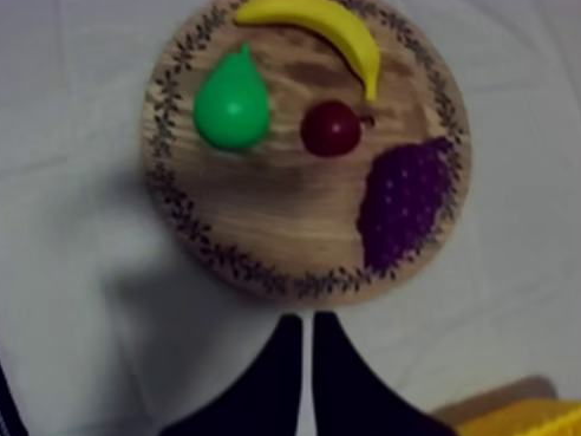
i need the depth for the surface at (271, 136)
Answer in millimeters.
392

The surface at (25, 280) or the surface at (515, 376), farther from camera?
surface at (515, 376)

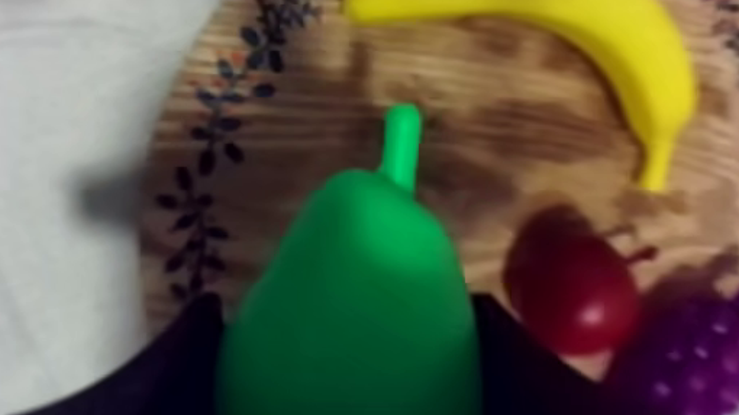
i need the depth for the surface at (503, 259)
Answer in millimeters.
218

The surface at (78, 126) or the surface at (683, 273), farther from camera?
surface at (683, 273)

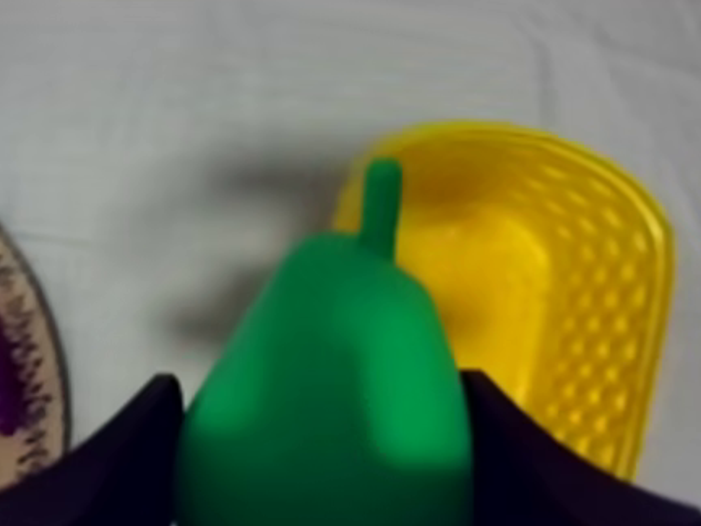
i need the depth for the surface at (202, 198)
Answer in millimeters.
379

